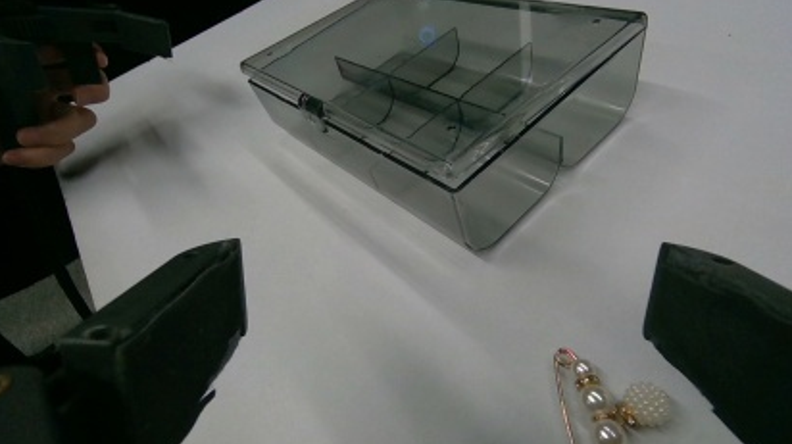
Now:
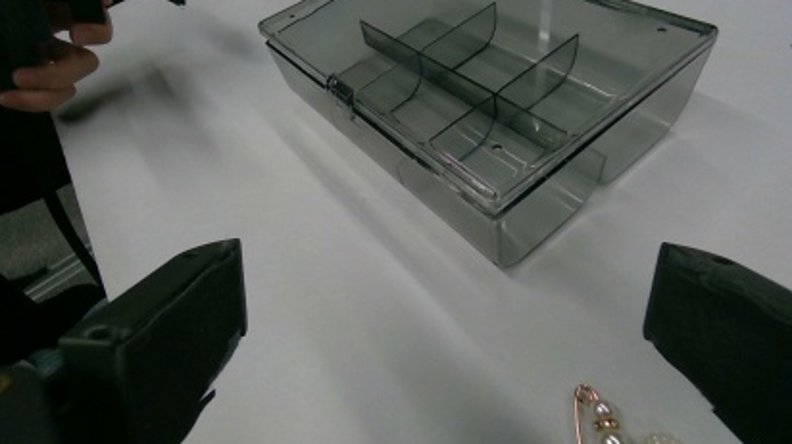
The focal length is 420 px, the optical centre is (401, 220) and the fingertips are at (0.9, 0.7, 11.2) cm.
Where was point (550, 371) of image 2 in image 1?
[530, 342]
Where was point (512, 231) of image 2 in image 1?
[479, 211]
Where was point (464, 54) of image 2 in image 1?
[433, 76]
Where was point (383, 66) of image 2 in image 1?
[357, 92]
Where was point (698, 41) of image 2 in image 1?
[629, 26]
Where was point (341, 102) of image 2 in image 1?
[313, 116]
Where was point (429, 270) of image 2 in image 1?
[408, 263]
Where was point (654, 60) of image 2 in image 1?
[591, 44]
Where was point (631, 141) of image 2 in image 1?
[587, 125]
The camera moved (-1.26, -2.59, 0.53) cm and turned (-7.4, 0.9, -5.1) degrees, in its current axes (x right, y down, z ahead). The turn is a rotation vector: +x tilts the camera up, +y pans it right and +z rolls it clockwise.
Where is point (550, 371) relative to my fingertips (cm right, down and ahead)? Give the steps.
In image 1: (530, 342)
Lens distortion: small
Without the rotation = (530, 342) rotated by (7.4, -0.9, 5.1) degrees = (511, 295)
Shift in y = 295 - 371 = -76 px
Pixels from centre = 295 - 220 = 75 px
Depth = (focal length * move down - pixels from centre * move ahead) / shift = (420 * (-2.59) - 75 * 0.53) / (-76) = (-1087.8 - 39.75) / (-76) = -1127.55 / (-76) = 14.8 cm
Right of the camera = (x - centre x) * depth / focal length = (550 - 401) * 14.8 / 420 = 5.3 cm
Down from the camera = (y - centre y) * depth / focal length = (371 - 220) * 14.8 / 420 = 5.3 cm
Offset = (right, down, depth) - fingertips = (5.3, 5.3, 14.8) - (0.9, 0.7, 11.2) = (4.4, 4.6, 3.6) cm
Is that point where the fingertips would close? no
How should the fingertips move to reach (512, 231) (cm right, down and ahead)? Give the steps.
In image 1: (479, 211)
Lens distortion: small
Without the rotation = (479, 211) rotated by (7.4, -0.9, 5.1) degrees = (476, 163)
Shift in y = 163 - 231 = -68 px
Pixels from centre = 163 - 220 = -57 px
Depth = (focal length * move down - pixels from centre * move ahead) / shift = (420 * (-2.59) - (-57) * 0.53) / (-68) = (-1087.8 - (-30.21)) / (-68) = -1057.59 / (-68) = 15.6 cm
Right of the camera = (x - centre x) * depth / focal length = (512 - 401) * 15.6 / 420 = 4.1 cm
Down from the camera = (y - centre y) * depth / focal length = (231 - 220) * 15.6 / 420 = 0.4 cm
Offset = (right, down, depth) - fingertips = (4.1, 0.4, 15.6) - (0.9, 0.7, 11.2) = (3.2, -0.3, 4.4) cm
Is that point where the fingertips would close? no
